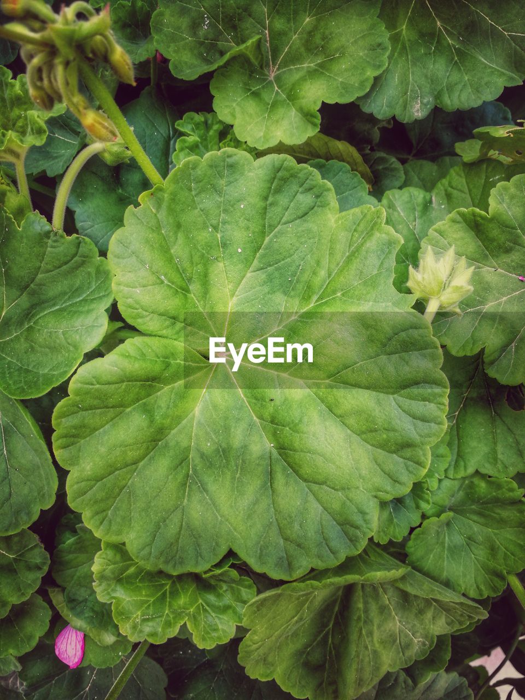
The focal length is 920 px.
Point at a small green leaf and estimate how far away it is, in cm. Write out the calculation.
Position in the image: (170, 600)
Opposite edges: (96, 583), (241, 615)
Span in pixels = sqrt((241 - 96)**2 + (615 - 583)**2) = 148 px
Actual span ~ 4.1 cm
Distance from the camera = focal length * actual span / span in pixels = 920 * 4.1 / 148 = 25.5 cm
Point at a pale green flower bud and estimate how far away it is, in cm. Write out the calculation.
Position in the image: (441, 280)
Opposite edges: (408, 274), (472, 287)
Span in pixels = sqrt((472 - 408)**2 + (287 - 274)**2) = 65 px
Actual span ~ 1.7 cm
Distance from the camera = focal length * actual span / span in pixels = 920 * 1.7 / 65 = 24.1 cm
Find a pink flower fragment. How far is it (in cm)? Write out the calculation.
Position in the image: (70, 646)
Opposite edges: (68, 624), (71, 668)
Span in pixels = sqrt((71 - 68)**2 + (668 - 624)**2) = 44 px
Actual span ~ 1.3 cm
Distance from the camera = focal length * actual span / span in pixels = 920 * 1.3 / 44 = 27.2 cm
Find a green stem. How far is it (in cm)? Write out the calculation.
Position in the image: (117, 119)
Opposite edges: (77, 57), (159, 184)
Span in pixels = sqrt((159 - 77)**2 + (184 - 57)**2) = 151 px
Actual span ~ 3.4 cm
Distance from the camera = focal length * actual span / span in pixels = 920 * 3.4 / 151 = 20.7 cm
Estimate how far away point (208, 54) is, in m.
0.270
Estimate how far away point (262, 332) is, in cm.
24.4
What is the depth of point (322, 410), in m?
0.240
